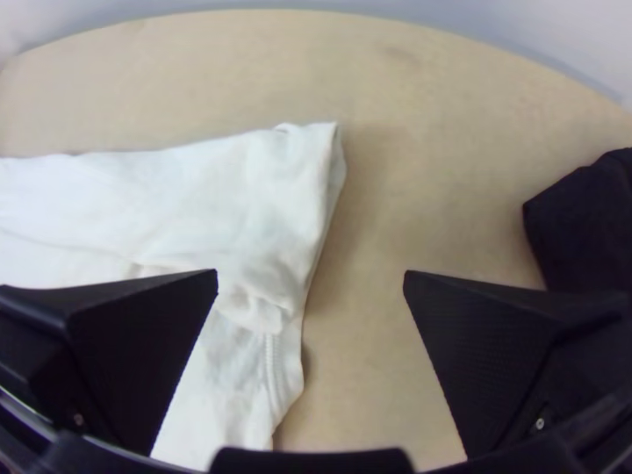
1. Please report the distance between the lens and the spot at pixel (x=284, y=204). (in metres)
0.173 metres
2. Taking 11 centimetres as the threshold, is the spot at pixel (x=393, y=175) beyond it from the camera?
Yes
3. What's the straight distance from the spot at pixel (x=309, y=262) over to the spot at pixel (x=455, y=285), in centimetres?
10.1 centimetres
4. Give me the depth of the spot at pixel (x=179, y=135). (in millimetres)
207 millimetres
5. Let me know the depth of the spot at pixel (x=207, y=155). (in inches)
7.5 inches
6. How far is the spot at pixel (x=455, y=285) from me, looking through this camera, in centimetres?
7.7 centimetres
